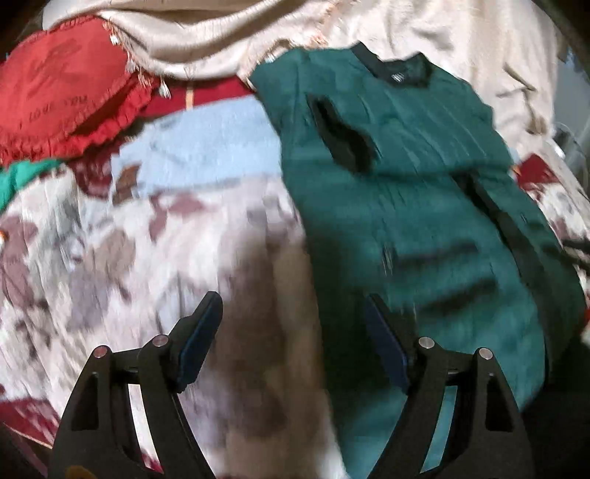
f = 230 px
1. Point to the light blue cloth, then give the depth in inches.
(207, 147), 9.7 inches
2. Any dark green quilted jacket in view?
yes
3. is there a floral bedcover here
yes
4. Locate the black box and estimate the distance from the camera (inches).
I don't see the black box anywhere in the frame.
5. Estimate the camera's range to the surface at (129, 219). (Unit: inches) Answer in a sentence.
Looking through the camera, the surface at (129, 219) is about 8.6 inches away.
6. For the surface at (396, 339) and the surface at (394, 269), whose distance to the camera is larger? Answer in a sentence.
When the surface at (396, 339) and the surface at (394, 269) are compared by camera distance, the farther is the surface at (394, 269).
